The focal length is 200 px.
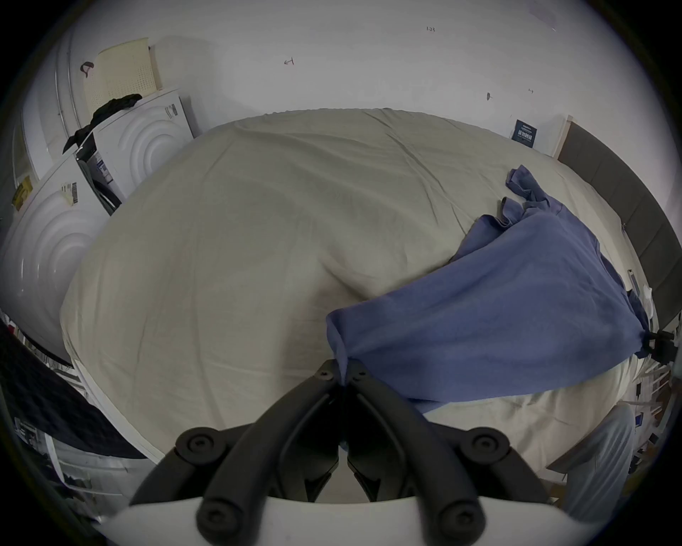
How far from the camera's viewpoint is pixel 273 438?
0.05m

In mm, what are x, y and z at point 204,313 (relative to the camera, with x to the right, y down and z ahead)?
(-137, 39, 170)

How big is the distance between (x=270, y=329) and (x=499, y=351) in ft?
0.70

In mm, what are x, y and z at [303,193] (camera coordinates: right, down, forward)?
(-52, -111, 262)

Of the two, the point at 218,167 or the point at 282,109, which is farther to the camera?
the point at 282,109

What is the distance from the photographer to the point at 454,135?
462 mm

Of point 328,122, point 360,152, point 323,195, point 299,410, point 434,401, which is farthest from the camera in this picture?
point 328,122

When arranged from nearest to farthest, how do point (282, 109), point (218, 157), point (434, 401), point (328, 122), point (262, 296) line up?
point (434, 401), point (262, 296), point (218, 157), point (328, 122), point (282, 109)

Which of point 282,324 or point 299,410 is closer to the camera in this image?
point 299,410

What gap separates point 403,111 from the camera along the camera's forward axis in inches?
25.85

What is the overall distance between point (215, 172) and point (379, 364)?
1.492ft

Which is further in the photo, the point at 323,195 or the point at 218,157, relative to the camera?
the point at 218,157

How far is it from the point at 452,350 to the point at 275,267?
7.17 inches

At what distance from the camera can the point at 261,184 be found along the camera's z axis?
0.938 ft

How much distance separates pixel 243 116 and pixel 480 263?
123.0cm

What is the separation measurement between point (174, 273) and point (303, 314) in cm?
18.4

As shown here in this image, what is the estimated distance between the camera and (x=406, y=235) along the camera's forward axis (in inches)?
8.39

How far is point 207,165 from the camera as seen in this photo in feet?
1.24

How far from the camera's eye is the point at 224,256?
0.684 ft

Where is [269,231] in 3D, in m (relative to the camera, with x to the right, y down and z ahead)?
(-0.084, -0.050, 0.224)

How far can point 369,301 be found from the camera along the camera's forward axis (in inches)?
6.22

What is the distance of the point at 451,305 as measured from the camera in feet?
0.53

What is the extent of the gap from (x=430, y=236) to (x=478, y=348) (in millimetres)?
128
